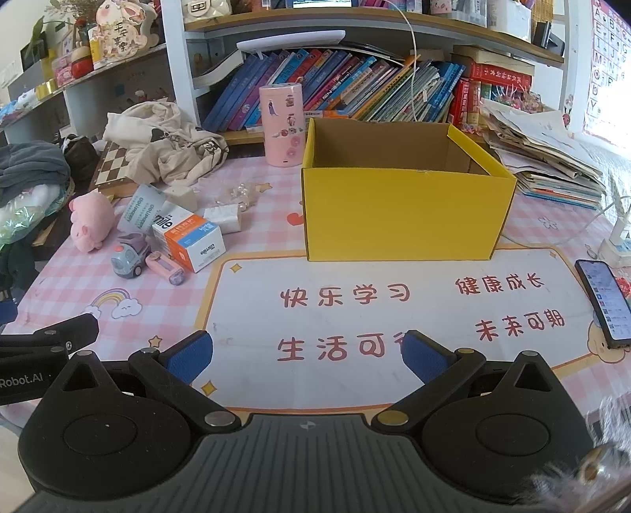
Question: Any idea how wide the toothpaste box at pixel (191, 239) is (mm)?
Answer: Around 64 mm across.

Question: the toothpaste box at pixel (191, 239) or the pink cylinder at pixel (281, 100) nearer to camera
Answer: The toothpaste box, by the look of it.

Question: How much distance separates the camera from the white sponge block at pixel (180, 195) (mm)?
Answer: Approximately 424 mm.

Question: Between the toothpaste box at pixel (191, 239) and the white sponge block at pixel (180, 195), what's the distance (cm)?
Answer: They're about 13.7 cm apart.

